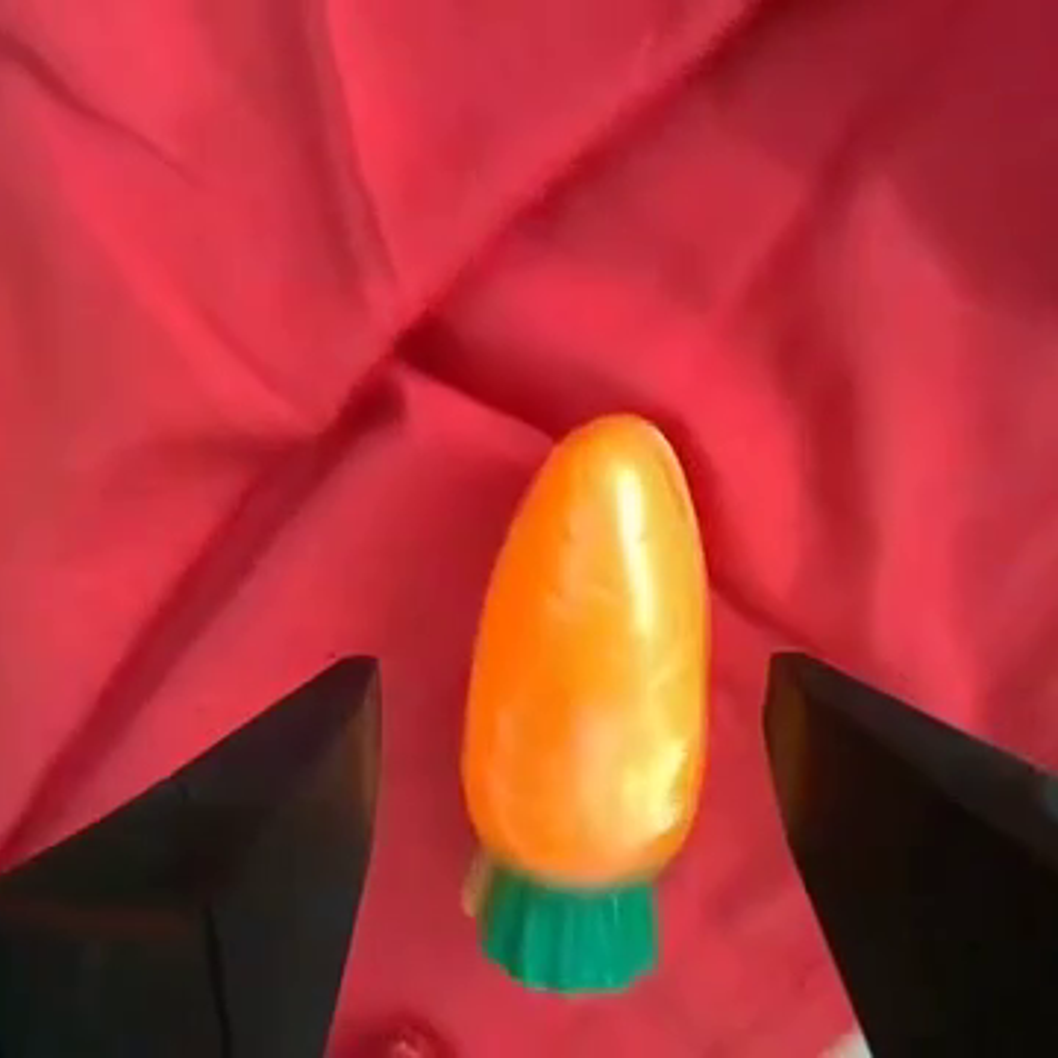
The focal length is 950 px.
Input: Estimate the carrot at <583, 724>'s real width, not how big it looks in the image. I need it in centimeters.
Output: 3.6 cm.
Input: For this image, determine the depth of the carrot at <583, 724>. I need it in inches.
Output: 5.4 in.
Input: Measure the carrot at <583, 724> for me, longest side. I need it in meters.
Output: 0.091 m.
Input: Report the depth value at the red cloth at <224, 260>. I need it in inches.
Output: 5.9 in.
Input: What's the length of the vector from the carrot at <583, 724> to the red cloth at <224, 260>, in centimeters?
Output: 9.1 cm.
